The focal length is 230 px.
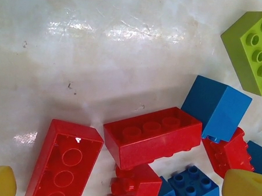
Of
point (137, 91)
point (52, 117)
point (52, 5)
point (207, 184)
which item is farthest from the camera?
point (207, 184)

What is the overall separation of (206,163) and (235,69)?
0.095 meters

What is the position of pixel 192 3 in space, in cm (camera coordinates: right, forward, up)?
(4.4, 16.6, 6.8)

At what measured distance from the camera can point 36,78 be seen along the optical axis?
0.137m

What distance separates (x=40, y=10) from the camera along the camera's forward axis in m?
0.126

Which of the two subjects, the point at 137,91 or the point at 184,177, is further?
the point at 184,177

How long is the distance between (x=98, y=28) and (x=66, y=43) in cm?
2.3

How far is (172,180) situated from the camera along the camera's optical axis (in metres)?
0.214

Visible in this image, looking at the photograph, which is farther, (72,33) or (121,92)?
(121,92)

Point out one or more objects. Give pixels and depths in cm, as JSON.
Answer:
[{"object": "upside-down red brick", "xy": [63, 170], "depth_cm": 14.0}]

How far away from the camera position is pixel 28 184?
0.518 ft

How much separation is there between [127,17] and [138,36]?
0.048 ft

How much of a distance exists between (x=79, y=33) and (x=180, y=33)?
75 millimetres

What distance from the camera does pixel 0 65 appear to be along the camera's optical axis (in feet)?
0.415

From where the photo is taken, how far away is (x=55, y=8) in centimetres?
12.9

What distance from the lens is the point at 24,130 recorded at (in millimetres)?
144

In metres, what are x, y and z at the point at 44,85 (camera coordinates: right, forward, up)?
(-0.054, 0.141, 0.008)

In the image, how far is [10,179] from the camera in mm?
88
